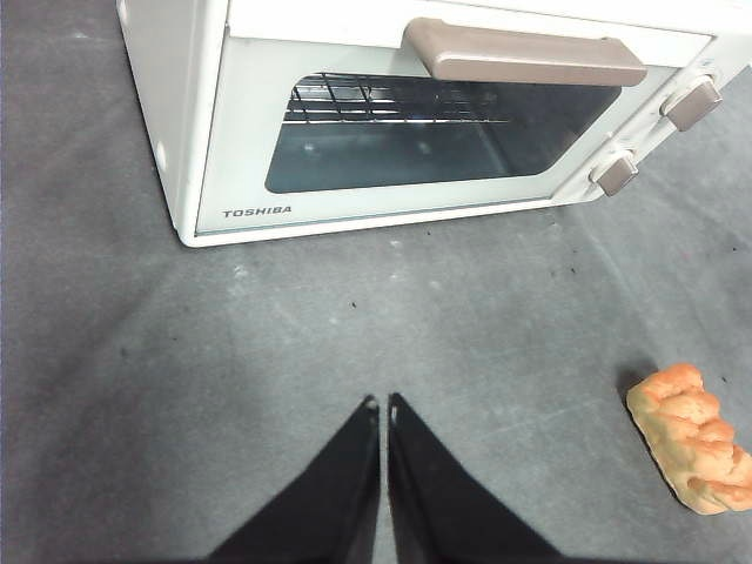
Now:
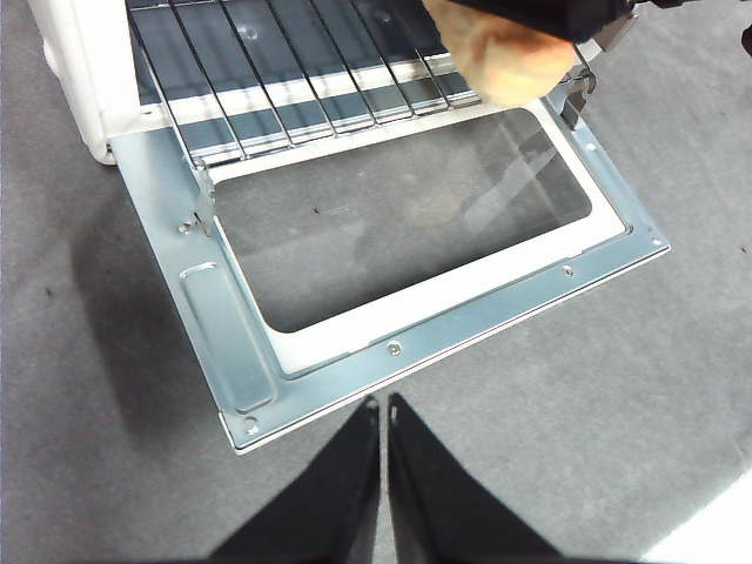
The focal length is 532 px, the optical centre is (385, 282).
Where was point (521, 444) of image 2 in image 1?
hidden
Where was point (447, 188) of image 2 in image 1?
[466, 296]
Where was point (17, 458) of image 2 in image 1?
[75, 501]
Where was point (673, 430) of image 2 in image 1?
[658, 542]
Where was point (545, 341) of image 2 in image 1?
[546, 444]
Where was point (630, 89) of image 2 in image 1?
[627, 226]
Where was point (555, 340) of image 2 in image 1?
[555, 444]
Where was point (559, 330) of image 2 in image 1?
[559, 435]
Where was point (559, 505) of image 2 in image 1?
out of view
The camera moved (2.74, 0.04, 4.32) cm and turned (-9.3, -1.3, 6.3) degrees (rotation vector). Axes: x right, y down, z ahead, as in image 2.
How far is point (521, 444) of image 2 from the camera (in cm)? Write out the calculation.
Same point in image 1: hidden, so can't triangulate
Estimated depth ≈ 30.5 cm
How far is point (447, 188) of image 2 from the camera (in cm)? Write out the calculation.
Same point in image 1: (466, 296)
Lens distortion: small
Without the rotation = (466, 296) rotated by (9.3, 1.3, -6.3) degrees = (476, 199)
Parallax in x = 476 - 447 = 29 px
Pixels from centre = 476 - 385 = 91 px
Depth = (focal length * move right - pixels from centre * move ahead) / parallax = (532 * 2.74 - 91 * 4.32) / 29 = (1457.68 - 393.12) / 29 = 1064.56 / 29 = 36.7 cm
